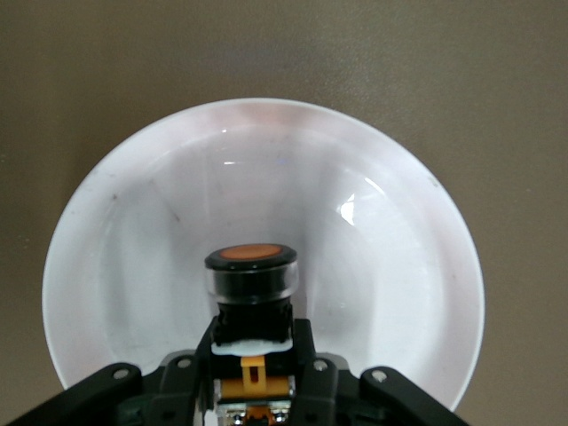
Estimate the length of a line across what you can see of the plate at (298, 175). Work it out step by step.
Real size ≈ 17.2 cm
Opposite edges: (53, 236), (477, 259)
Size in pixels = √((477 − 53)² + (259 − 236)²) = 425 px
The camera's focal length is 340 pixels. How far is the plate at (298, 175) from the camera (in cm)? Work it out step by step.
Distance from the camera = focal length × real size / size in pixels = 340 × 17.2 / 425 = 13.8 cm
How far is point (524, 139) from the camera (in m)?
0.148
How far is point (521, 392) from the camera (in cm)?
17.3
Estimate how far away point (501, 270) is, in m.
0.160
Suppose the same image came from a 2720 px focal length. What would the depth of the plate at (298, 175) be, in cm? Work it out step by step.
Distance from the camera = focal length × real size / size in pixels = 2720 × 17.2 / 425 = 110.1 cm
